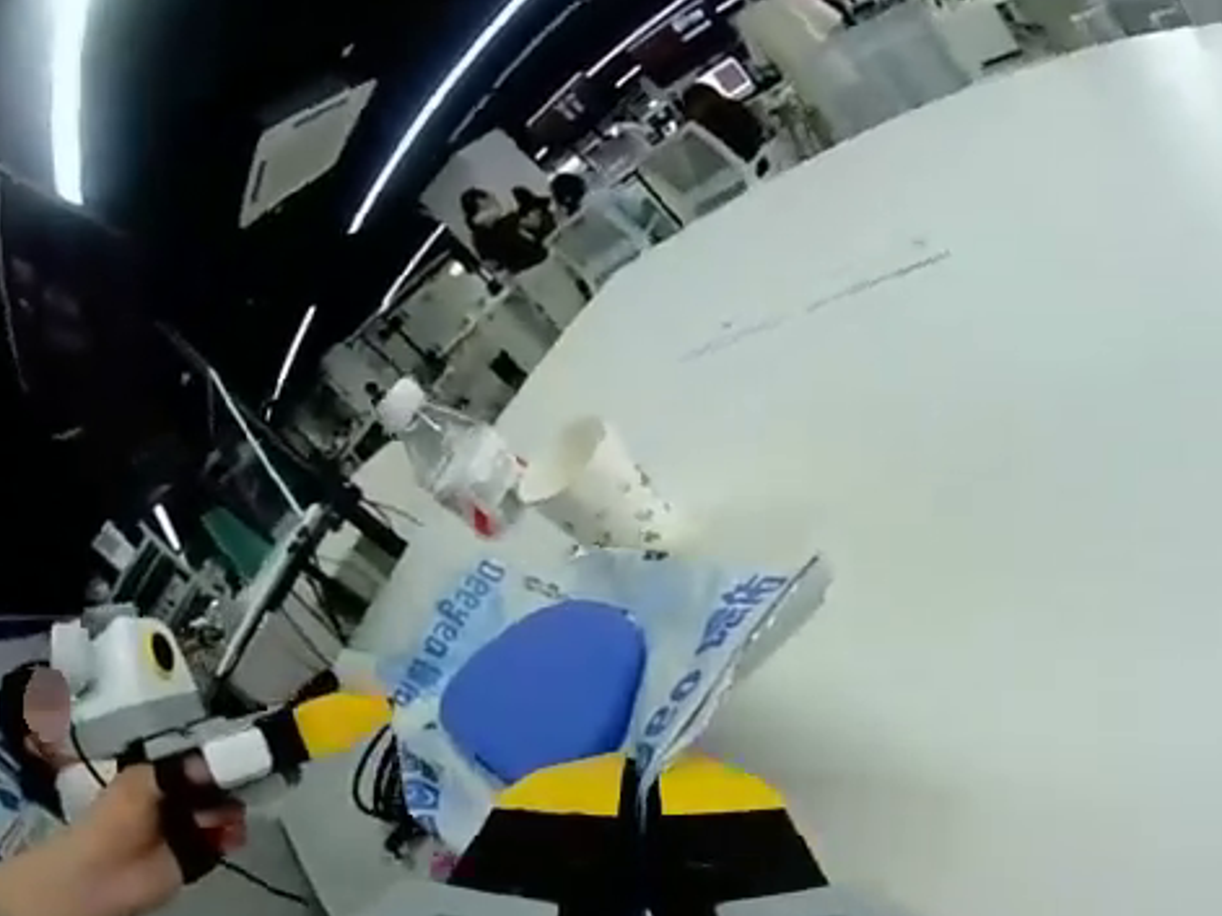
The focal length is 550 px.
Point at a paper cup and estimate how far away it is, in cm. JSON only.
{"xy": [590, 486], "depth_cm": 28.8}
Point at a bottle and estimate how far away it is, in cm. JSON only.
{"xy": [463, 460], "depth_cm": 32.9}
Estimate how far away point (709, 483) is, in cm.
34.7
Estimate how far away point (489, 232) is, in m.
3.264
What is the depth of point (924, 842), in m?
0.128
